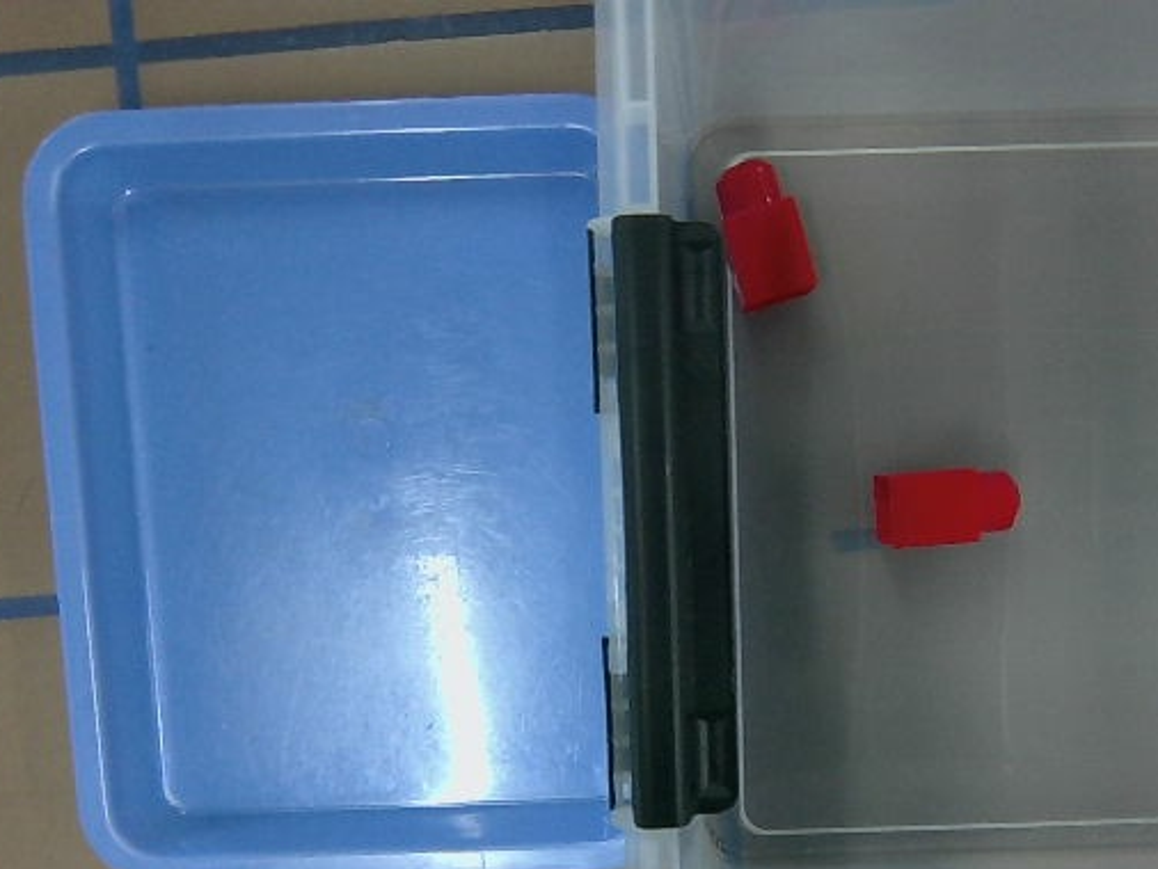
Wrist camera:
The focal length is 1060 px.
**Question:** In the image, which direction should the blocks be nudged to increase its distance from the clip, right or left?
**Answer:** right

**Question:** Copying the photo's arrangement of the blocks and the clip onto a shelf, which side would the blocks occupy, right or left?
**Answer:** right

